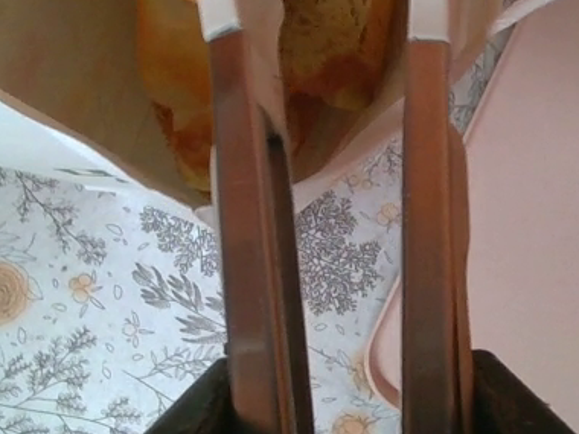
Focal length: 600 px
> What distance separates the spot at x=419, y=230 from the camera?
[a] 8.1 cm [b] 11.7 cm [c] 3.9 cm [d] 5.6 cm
[a] 8.1 cm
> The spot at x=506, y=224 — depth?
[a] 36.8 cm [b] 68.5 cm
[a] 36.8 cm
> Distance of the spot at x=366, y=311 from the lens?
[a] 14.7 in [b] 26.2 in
[a] 14.7 in
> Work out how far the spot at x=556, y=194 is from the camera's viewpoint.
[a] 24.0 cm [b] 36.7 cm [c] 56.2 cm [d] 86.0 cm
[b] 36.7 cm
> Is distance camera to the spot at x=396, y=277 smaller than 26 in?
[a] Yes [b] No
[a] Yes
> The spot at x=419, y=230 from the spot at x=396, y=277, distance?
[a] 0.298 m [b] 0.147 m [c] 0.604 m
[a] 0.298 m
